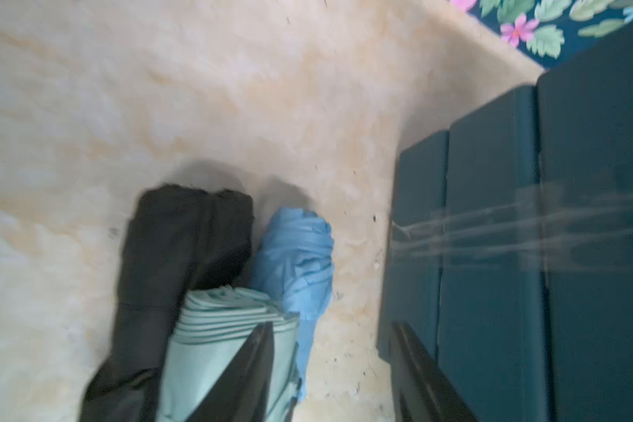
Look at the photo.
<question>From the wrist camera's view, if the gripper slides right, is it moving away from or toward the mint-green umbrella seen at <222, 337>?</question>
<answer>Away from.</answer>
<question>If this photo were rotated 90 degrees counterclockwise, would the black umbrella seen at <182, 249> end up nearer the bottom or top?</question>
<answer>Bottom.</answer>
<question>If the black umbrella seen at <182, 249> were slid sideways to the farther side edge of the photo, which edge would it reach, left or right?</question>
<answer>Right.</answer>
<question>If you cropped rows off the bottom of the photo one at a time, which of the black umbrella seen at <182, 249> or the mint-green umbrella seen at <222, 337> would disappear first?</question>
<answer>The mint-green umbrella.</answer>
